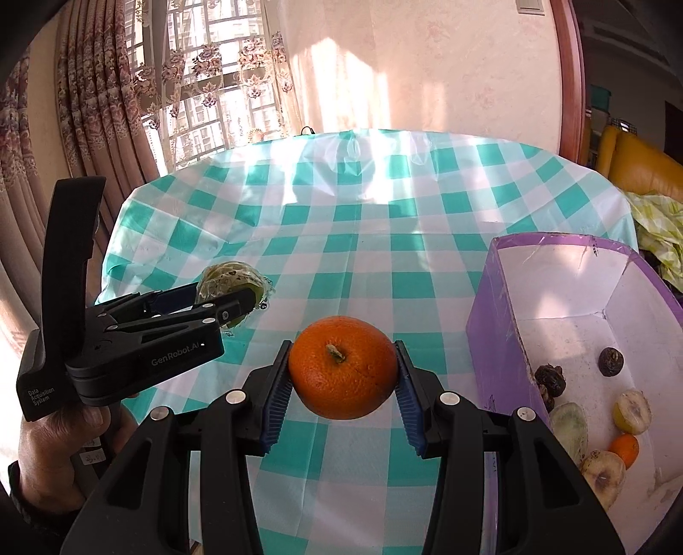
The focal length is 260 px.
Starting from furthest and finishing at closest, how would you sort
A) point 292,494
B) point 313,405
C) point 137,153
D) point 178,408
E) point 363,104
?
1. point 363,104
2. point 137,153
3. point 178,408
4. point 292,494
5. point 313,405

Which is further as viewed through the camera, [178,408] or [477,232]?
[477,232]

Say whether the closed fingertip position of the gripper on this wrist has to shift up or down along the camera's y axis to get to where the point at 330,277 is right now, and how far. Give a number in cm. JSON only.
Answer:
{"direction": "up", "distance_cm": 4.5}

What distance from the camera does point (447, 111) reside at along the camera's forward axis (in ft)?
2.412

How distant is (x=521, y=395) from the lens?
0.388ft

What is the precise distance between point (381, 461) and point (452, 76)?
1021 mm

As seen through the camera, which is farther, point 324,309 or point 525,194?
point 525,194

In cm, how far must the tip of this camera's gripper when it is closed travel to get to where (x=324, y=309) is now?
20.4

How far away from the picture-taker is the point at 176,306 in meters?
0.186

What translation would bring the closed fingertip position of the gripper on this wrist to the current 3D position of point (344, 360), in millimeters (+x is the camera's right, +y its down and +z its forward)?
(-1, -9, -40)

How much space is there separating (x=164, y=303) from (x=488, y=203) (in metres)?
0.545

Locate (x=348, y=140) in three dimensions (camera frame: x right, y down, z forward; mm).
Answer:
(11, -322, 532)

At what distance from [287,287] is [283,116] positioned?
4.115 feet

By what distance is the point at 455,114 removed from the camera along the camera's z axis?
2.348 feet

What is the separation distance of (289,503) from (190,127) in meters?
1.472

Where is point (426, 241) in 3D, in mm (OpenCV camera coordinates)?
(141, -70, 427)

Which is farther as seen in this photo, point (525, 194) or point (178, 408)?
point (525, 194)

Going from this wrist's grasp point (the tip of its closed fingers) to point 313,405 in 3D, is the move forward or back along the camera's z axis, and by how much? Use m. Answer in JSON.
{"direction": "back", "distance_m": 0.040}

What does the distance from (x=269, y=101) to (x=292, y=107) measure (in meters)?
0.156

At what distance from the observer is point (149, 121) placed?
0.726 m

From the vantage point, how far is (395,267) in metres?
0.383

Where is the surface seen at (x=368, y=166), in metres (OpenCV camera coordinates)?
(0.055, -0.260, 0.545)

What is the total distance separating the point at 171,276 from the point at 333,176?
407mm

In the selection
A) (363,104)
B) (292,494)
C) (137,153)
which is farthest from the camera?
(363,104)

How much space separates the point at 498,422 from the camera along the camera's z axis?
0.066 metres

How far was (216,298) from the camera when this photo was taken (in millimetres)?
154

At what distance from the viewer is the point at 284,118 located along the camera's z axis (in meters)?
1.205
